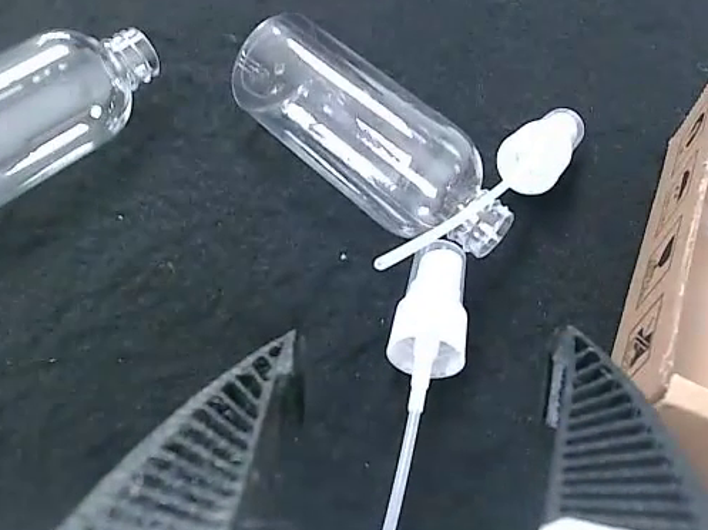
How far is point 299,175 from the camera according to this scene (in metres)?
0.239

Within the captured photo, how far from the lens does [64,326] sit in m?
0.201

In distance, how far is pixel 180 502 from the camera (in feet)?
0.292

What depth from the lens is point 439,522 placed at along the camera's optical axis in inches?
6.86

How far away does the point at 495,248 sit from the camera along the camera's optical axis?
8.85 inches

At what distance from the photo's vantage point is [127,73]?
0.802 ft

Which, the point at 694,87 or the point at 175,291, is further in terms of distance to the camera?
the point at 694,87

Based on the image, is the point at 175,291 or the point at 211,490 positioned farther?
the point at 175,291

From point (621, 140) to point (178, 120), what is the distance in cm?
17.5

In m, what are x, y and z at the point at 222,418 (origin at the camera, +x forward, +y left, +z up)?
(0.105, 0.021, -0.025)

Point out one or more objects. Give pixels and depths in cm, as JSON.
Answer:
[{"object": "held bottle", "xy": [23, 117], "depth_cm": 22.1}]

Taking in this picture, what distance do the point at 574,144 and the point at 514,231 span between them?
0.046m

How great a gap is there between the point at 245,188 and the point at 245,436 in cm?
14.5

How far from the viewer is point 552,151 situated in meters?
0.227

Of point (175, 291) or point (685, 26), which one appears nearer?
point (175, 291)

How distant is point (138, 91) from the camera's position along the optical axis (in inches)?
10.21

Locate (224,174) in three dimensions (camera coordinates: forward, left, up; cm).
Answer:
(23.8, 4.7, 3.3)
